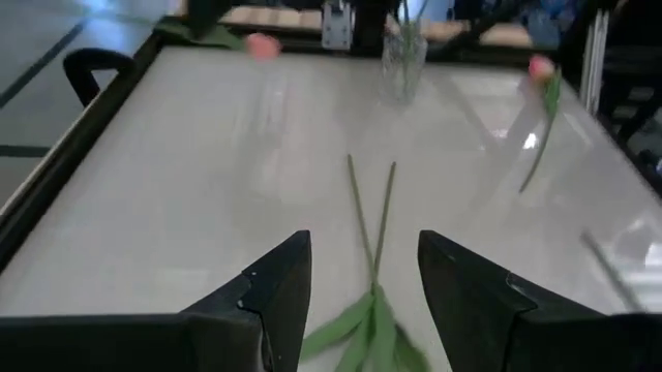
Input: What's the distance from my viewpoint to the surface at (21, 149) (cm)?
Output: ~149 centimetres.
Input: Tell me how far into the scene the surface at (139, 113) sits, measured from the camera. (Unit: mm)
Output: ~460 millimetres.
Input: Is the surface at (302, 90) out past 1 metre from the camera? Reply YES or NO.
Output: NO.
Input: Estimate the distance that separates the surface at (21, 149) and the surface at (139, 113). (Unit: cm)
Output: ~154 centimetres.
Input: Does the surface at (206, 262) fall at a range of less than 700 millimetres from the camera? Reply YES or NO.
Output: YES.
